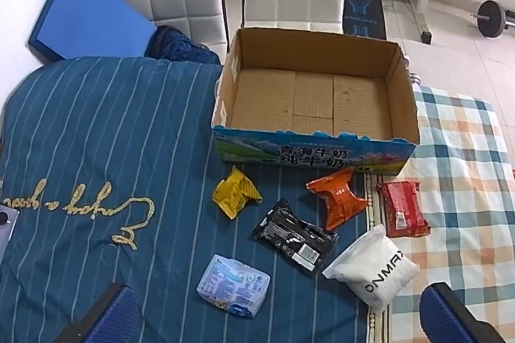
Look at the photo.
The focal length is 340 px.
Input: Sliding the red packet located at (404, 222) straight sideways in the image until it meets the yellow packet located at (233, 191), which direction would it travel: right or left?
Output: left
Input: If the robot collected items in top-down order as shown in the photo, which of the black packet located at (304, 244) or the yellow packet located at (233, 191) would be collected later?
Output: the black packet
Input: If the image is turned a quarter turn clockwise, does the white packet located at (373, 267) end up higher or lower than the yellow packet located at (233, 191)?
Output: lower
